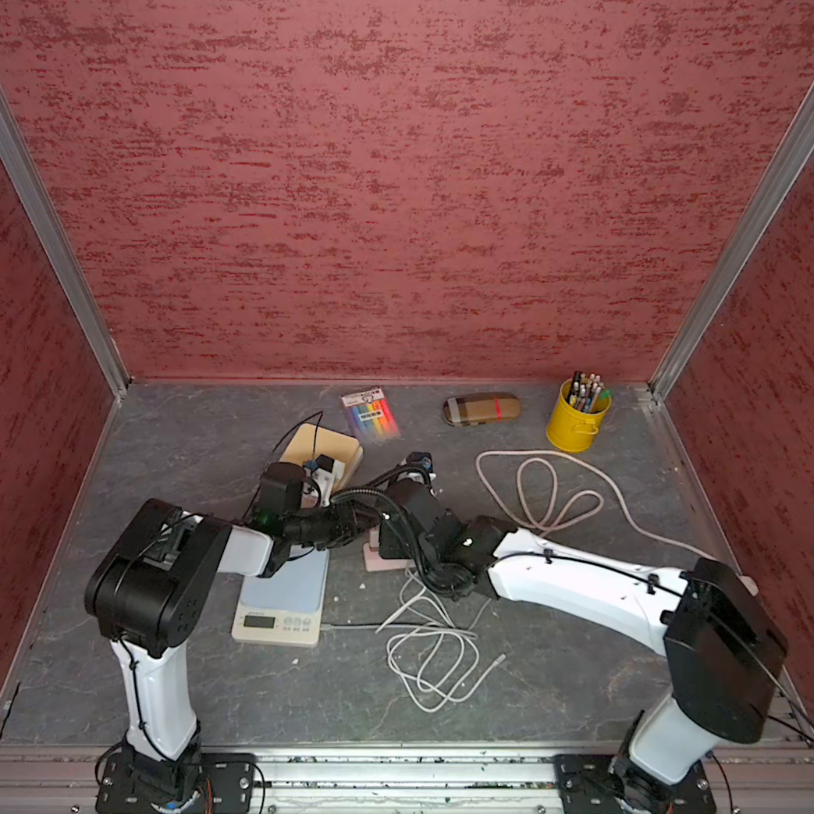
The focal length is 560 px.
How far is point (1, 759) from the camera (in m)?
0.787
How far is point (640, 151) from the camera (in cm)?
88.0
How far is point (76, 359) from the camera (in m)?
1.102
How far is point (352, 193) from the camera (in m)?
0.930
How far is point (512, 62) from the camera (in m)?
0.781
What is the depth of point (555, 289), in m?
1.079
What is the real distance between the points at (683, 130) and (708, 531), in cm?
68.7
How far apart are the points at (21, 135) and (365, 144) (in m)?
0.527
